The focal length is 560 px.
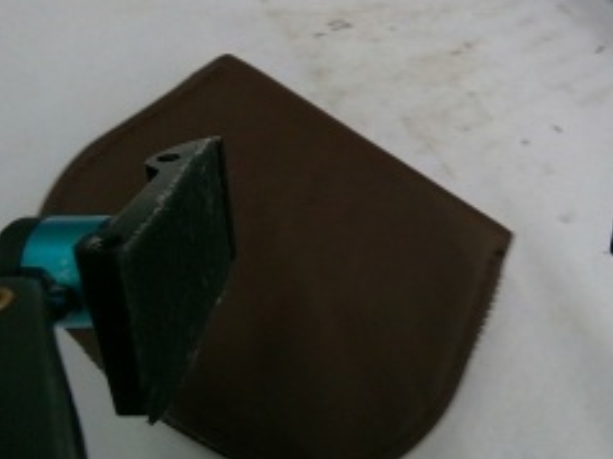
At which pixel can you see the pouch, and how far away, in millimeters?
(350, 319), 152 millimeters

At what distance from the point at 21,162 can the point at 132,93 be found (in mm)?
39

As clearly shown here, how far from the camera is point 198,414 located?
0.461 feet

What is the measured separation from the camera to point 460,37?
0.210m

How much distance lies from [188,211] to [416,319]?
0.083 metres

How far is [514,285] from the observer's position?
16.2cm

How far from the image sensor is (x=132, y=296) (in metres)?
0.074

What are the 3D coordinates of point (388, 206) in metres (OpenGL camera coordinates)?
(0.025, 0.007, -0.169)

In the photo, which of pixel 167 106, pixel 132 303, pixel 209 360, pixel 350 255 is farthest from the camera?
pixel 167 106

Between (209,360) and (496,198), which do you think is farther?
(496,198)

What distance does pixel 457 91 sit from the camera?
0.645 ft

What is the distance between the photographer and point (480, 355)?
0.152 metres

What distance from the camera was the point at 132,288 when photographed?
0.074 m

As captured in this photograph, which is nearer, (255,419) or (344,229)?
(255,419)

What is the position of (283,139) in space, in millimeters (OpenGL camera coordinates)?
(-7, 29, -179)

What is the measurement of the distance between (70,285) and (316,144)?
0.109 m

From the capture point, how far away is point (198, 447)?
14.0cm

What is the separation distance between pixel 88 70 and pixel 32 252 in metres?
0.126
